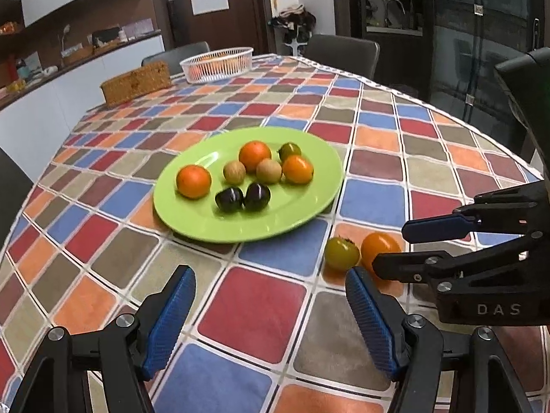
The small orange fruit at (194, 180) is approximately 39 mm in width.
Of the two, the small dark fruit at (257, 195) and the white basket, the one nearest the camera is the small dark fruit.
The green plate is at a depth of 252 mm.
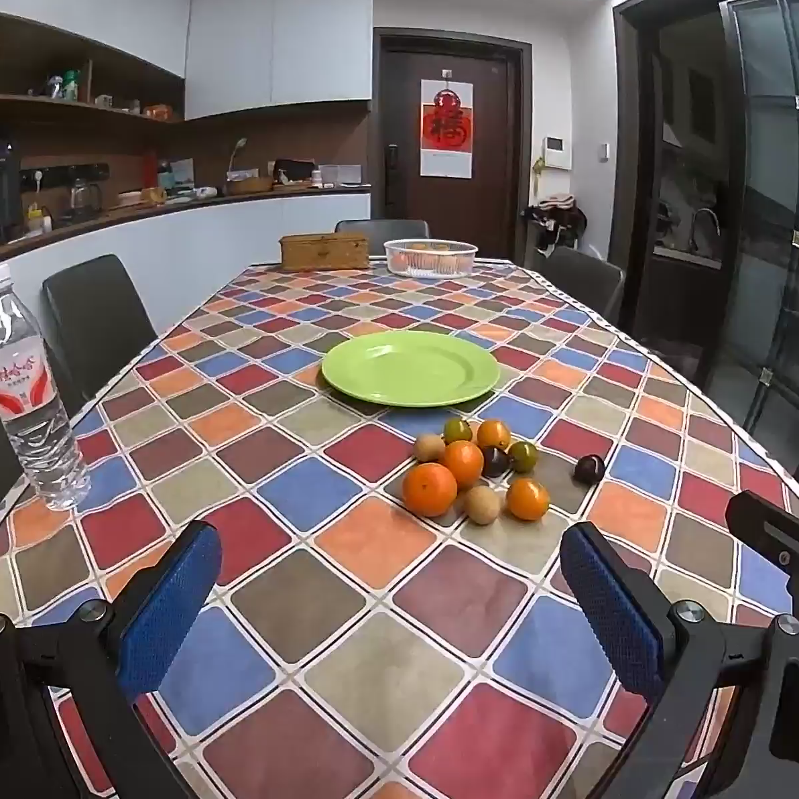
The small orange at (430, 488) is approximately 40 mm in width.
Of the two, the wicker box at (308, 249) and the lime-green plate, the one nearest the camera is the lime-green plate.
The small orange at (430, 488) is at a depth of 296 mm.
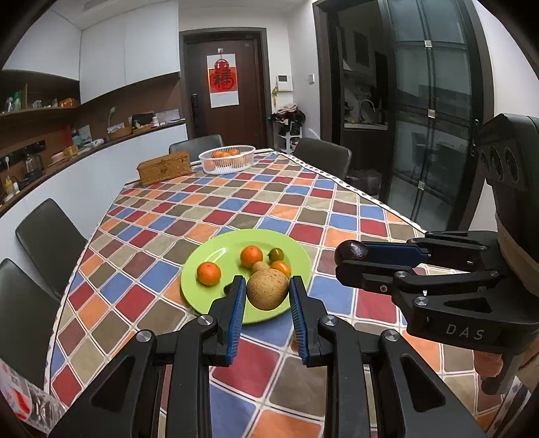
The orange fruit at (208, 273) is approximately 39 mm in width.
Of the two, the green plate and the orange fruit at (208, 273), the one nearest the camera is the orange fruit.
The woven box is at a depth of 850 mm.
